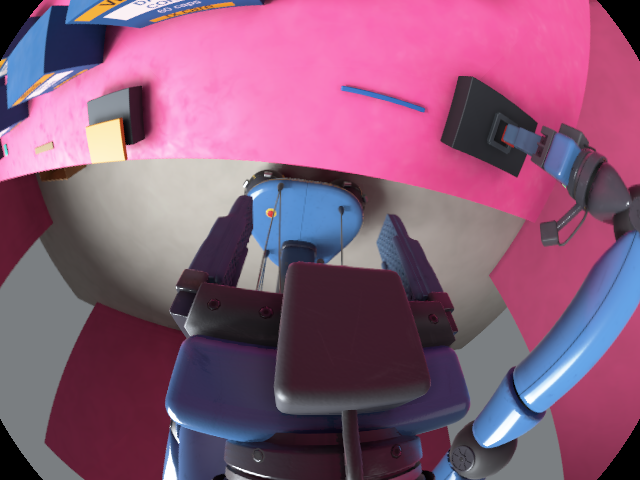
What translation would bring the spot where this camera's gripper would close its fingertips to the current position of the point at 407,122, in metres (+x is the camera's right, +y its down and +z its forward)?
(0.134, -0.165, 0.128)

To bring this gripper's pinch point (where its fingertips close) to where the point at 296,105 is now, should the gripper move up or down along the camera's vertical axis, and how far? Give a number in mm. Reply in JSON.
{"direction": "up", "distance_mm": 177}

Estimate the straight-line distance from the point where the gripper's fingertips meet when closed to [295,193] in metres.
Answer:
0.788

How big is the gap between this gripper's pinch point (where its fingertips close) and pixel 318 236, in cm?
90.3

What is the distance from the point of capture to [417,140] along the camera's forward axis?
30.3cm

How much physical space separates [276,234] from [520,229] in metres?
1.990

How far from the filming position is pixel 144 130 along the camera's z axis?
268 millimetres

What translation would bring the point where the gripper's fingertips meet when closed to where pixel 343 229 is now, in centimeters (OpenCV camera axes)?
(11.2, -3.5, 87.9)

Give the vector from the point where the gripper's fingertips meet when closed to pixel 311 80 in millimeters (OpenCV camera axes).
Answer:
(-11, -207, 93)

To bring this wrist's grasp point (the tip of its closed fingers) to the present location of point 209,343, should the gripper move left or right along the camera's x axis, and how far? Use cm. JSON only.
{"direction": "left", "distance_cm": 3.1}

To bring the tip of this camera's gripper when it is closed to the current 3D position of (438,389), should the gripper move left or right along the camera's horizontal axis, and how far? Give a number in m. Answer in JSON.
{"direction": "right", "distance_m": 0.037}

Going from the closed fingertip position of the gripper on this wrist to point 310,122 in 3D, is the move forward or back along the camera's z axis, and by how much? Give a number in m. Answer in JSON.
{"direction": "forward", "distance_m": 0.133}

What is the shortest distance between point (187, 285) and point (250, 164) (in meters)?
1.146

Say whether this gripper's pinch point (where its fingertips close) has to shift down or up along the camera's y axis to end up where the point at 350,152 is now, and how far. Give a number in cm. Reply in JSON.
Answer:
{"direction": "up", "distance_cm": 12.0}

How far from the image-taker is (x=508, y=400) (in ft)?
0.419

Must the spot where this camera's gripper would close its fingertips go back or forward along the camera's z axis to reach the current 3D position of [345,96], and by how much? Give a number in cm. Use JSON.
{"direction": "forward", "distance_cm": 10.8}

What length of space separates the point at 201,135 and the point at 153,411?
113.06 inches

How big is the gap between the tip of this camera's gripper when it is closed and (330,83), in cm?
22.6

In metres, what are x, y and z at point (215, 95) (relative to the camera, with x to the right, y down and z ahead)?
(-0.155, -0.214, 0.253)

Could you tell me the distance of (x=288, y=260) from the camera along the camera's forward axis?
969 mm
